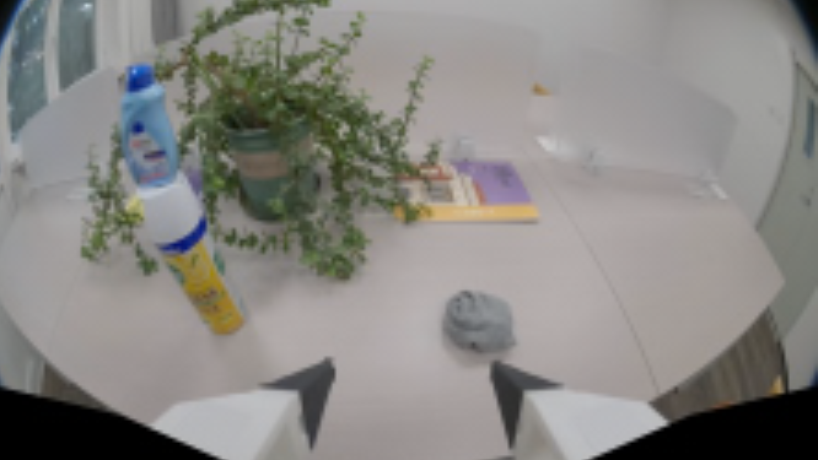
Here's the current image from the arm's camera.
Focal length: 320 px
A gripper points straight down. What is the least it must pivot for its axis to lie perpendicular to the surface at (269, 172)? 87°
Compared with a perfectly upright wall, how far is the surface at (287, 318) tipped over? 90°
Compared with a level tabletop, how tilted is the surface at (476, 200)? 3°
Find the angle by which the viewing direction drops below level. 42°
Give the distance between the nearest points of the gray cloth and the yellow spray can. 24 cm
